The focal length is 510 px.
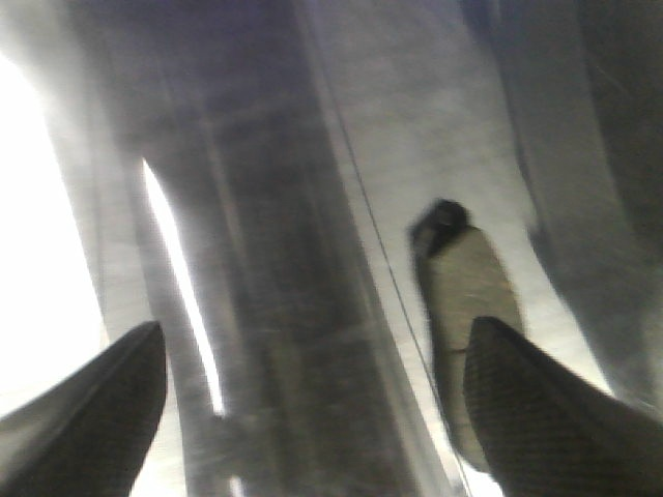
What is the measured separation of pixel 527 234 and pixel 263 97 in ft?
0.445

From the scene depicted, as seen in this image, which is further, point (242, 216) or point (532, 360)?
point (242, 216)

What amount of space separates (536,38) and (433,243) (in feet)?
0.351

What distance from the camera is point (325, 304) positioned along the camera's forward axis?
229 millimetres

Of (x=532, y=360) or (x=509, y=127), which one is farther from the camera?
(x=509, y=127)

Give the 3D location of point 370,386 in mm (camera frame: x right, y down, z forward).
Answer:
(23, 72, 230)

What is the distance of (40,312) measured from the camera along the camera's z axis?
0.220 metres

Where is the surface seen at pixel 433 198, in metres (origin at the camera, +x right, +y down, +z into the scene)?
(0.052, -0.013, 0.233)

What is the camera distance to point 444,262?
0.736ft

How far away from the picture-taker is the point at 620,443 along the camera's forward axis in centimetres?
7.1

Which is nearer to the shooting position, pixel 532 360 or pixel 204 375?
pixel 532 360

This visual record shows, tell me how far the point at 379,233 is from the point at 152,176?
10.3 cm

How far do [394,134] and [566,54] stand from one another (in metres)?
0.089

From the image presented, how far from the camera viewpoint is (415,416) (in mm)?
233

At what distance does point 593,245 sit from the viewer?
24.0cm

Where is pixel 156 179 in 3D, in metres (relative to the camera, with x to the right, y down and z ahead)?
(-0.071, -0.021, 0.224)

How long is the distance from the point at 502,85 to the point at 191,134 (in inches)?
5.64

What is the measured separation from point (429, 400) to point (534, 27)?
7.01 inches

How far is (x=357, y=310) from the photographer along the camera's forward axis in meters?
0.230

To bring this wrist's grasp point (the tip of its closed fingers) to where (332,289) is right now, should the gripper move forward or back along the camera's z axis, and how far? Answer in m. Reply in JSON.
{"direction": "forward", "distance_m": 0.109}

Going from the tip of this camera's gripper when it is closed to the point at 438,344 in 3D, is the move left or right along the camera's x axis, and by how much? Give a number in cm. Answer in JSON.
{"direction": "right", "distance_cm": 5.1}

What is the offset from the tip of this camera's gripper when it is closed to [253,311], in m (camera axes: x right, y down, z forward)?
(-0.029, 0.007, 0.105)

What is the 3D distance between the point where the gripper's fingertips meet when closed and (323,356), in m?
0.111

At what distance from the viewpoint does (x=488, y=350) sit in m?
0.103

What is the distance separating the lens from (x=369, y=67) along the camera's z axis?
232 millimetres
